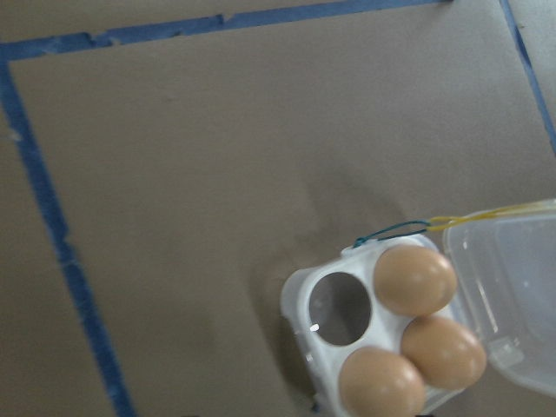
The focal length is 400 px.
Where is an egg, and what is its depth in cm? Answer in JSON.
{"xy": [380, 384], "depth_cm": 21.1}
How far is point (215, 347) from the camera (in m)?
0.237
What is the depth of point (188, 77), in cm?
25.1
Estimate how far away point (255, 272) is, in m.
0.251
